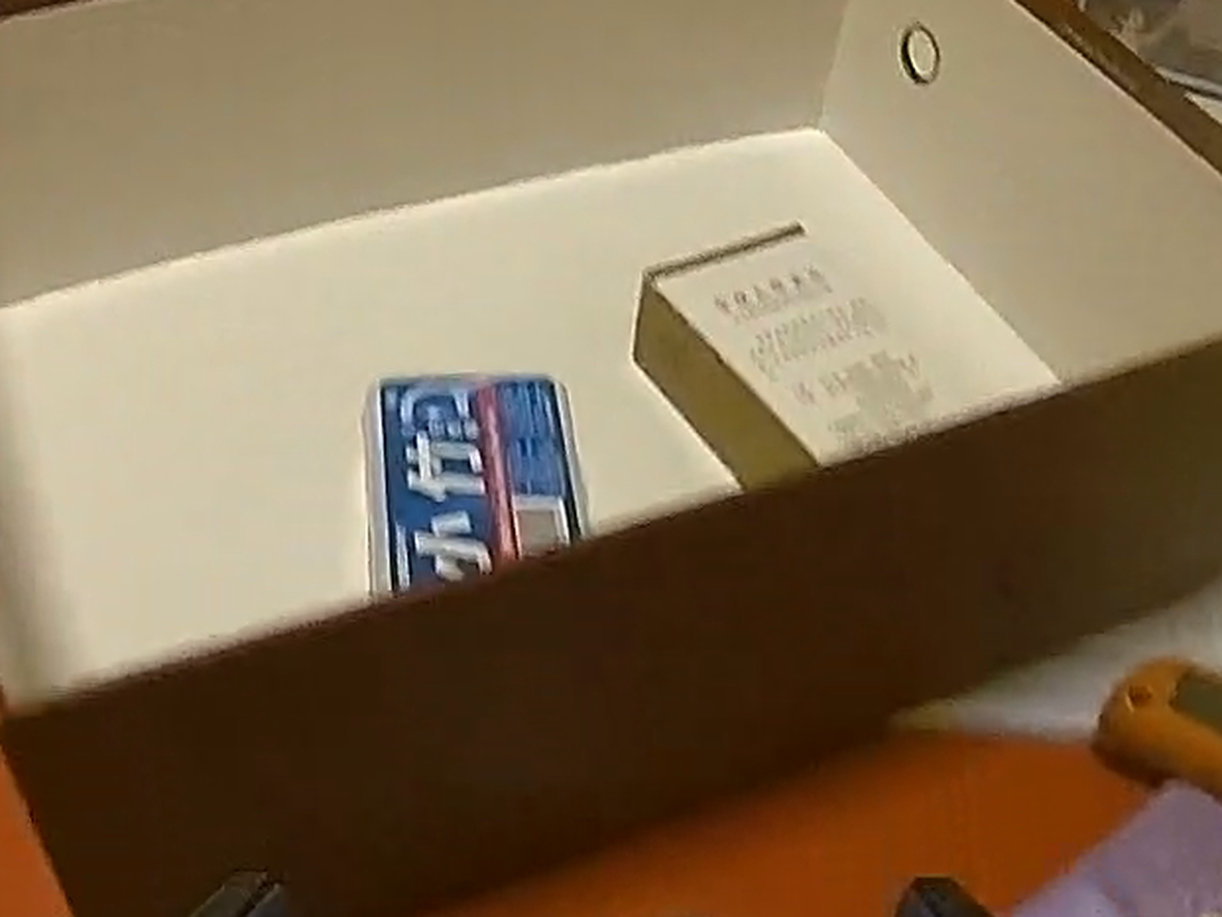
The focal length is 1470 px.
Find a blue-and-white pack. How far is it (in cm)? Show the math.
Location: (473, 479)
Edges: (373, 487), (575, 471)
Size in pixels = √((575 − 373)² + (487 − 471)²) = 203 px
True size ≈ 5.2 cm
Depth = focal length × true size ÷ size in pixels = 1470 × 5.2 ÷ 203 = 37.7 cm
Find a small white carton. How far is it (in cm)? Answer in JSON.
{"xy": [788, 355], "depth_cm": 41.0}
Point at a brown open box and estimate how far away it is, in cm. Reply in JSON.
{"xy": [733, 656], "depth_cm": 30.3}
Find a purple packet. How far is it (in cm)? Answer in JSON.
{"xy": [1165, 860], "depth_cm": 33.7}
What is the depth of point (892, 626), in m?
0.33
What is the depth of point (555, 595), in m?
0.26
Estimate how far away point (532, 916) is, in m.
0.33
